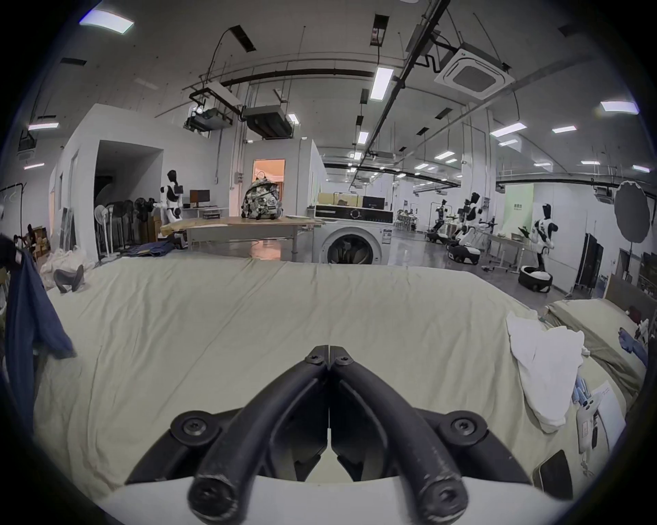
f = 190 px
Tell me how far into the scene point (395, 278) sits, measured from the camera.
approximately 0.758 m
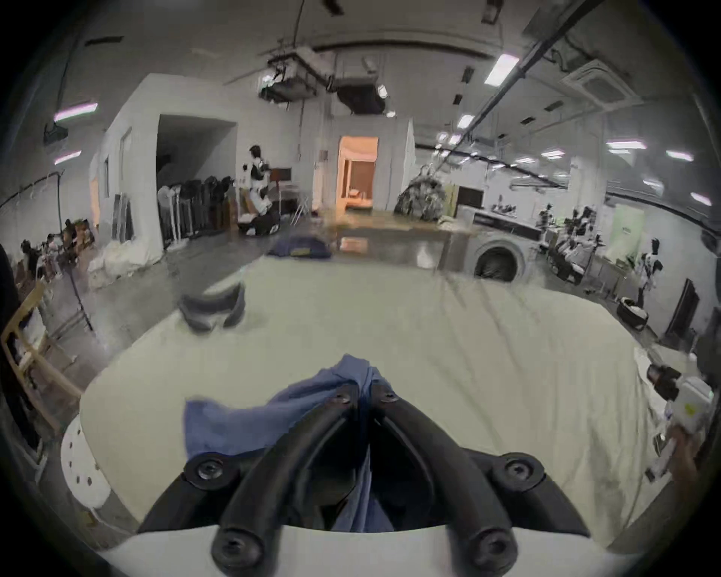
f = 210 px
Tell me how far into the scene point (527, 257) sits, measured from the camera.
approximately 1.255 m
